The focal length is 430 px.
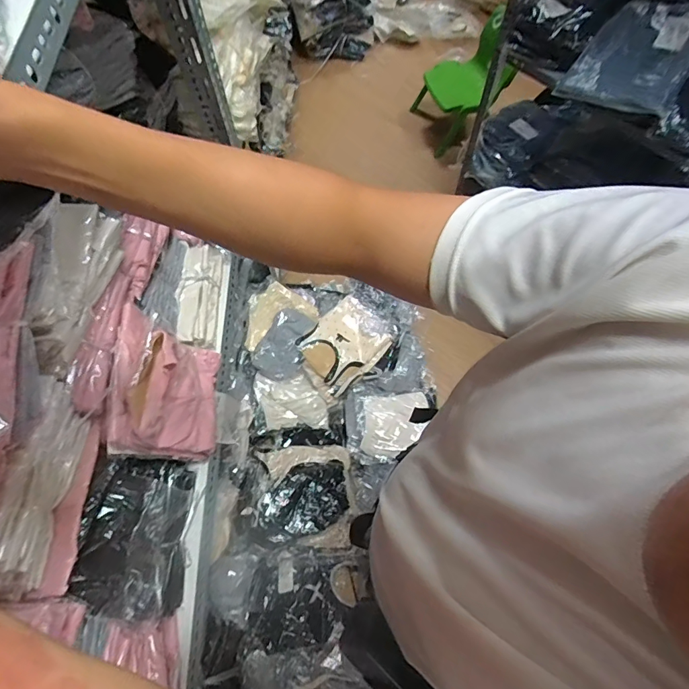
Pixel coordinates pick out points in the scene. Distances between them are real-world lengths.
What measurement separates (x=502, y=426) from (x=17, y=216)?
12.77 inches

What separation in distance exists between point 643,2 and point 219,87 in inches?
37.39

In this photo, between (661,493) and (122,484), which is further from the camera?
(122,484)

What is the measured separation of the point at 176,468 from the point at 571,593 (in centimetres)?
71.4

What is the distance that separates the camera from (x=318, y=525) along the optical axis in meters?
1.11

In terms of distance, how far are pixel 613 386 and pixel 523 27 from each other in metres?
1.18

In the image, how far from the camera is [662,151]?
35.21 inches

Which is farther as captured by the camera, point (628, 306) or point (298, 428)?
point (298, 428)

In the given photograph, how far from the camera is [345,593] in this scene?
1.10m

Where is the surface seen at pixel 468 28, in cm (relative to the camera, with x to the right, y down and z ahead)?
(60.1, -153.5, 207.0)

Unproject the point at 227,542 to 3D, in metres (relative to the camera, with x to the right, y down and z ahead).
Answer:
(-0.284, 0.482, 1.044)

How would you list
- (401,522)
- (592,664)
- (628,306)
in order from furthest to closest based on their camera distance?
1. (401,522)
2. (628,306)
3. (592,664)

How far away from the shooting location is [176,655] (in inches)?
27.58

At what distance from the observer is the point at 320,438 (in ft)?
4.42

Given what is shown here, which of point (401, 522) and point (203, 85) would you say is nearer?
point (401, 522)

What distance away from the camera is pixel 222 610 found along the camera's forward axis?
103.9cm

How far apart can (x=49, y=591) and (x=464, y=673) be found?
51.3 cm

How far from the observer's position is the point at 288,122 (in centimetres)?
189.7

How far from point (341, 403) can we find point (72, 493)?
886 mm

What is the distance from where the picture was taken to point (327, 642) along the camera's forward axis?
40.60 inches

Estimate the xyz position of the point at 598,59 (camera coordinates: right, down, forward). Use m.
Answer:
(0.578, -0.648, 0.967)

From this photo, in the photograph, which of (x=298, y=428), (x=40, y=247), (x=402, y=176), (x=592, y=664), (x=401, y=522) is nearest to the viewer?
(x=592, y=664)

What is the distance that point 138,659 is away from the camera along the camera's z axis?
0.65m
